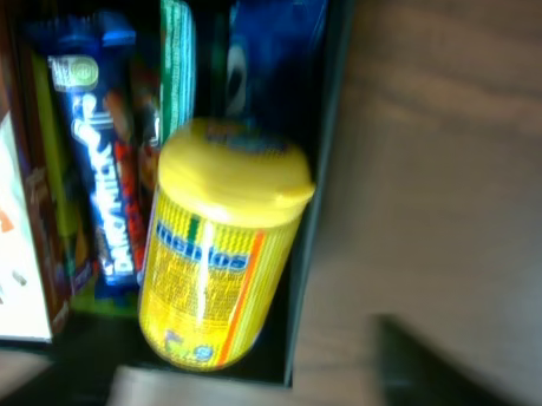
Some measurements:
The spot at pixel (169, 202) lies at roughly 12.9 cm from the camera.
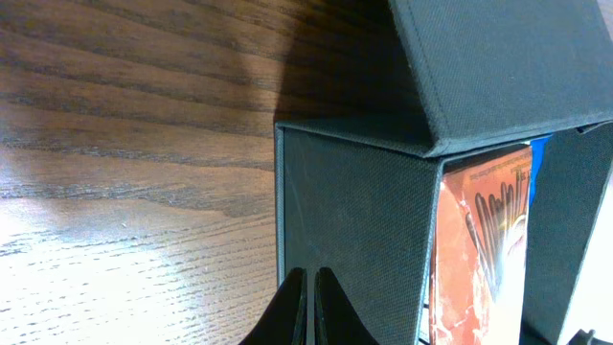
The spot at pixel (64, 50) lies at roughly 9.1 cm from the camera.
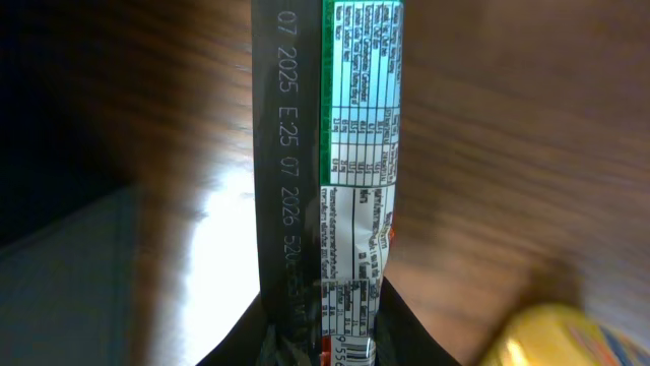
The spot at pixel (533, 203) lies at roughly 11.3 cm from the camera.
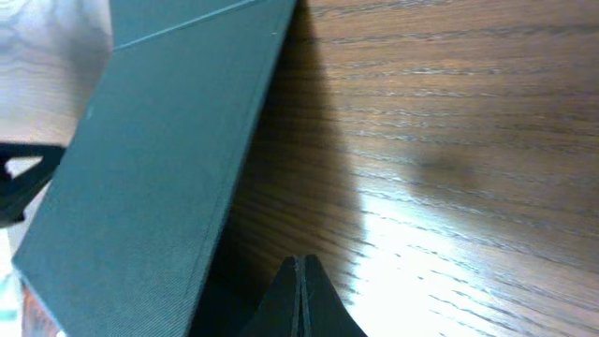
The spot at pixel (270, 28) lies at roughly 13.9 cm from the camera.
